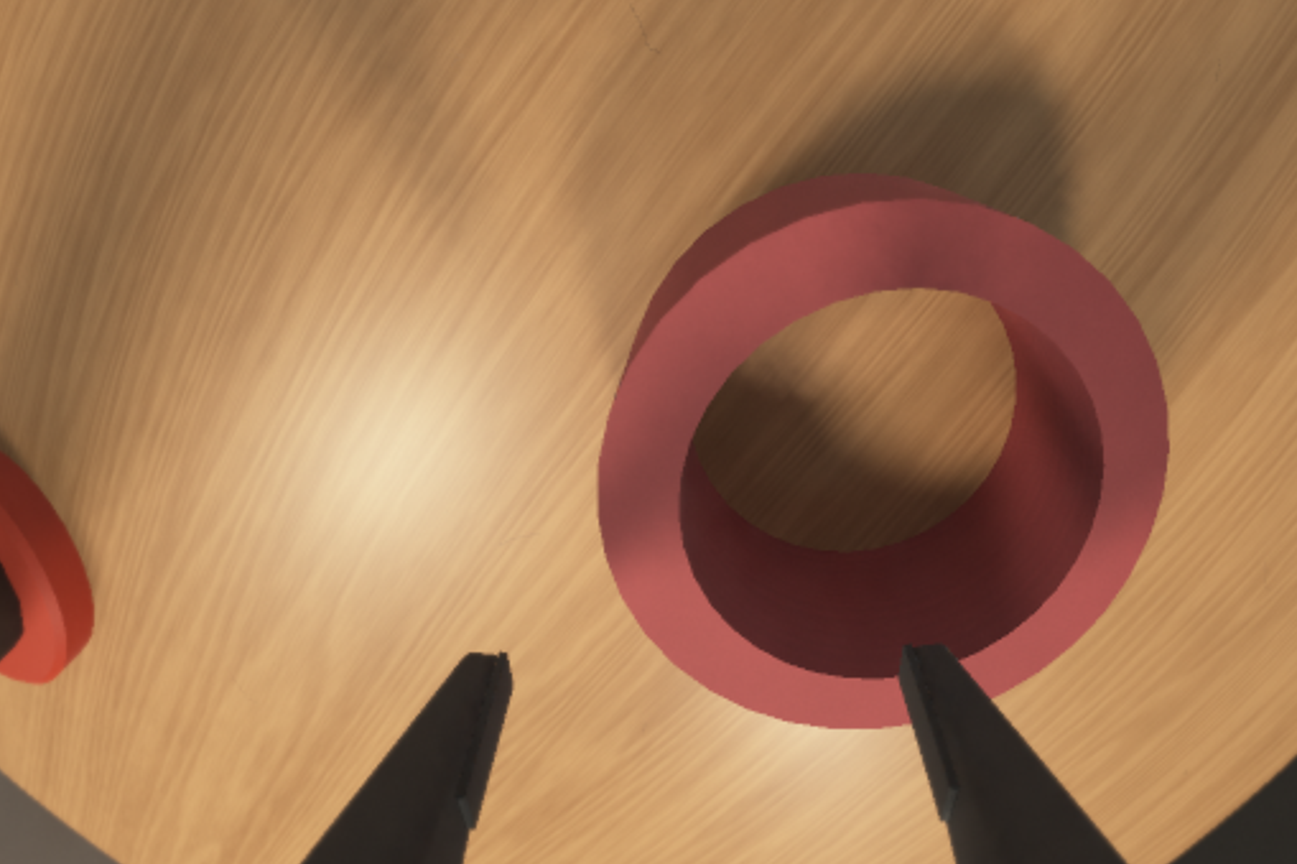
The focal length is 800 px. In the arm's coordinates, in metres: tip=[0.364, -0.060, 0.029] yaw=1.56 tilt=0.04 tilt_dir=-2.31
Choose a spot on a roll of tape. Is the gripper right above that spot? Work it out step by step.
Roll of tape: pixel (926, 584)
Spot straight below the gripper: (707, 612)
Error right in the image ≈ 0.048 m
Error up in the image ≈ -0.014 m, after correcting for the viewing angle (in raw pixels, the point is above the landing spot)
Image right, in the arm's axes = (cos(yaw), sin(yaw)) = (cos(1.56), sin(1.56)) = (0.011, 1.000)
Image up, in the arm's axes = (-sin(yaw), cos(yaw)) = (-1.000, 0.011)
Move = error right × image right + error up × image up = 0.048 × (0.011, 1.000) + (-0.014) × (-1.000, 0.011) = (0.015, 0.048) m
Target = tip + move = (0.364, -0.060) + (0.015, 0.048) = (0.379, -0.012) m
Distance to move = √(0.015² + 0.048²) = 0.050 m
Lined up (within 0.02 m)? 0.050 ≥ 0.02, so no
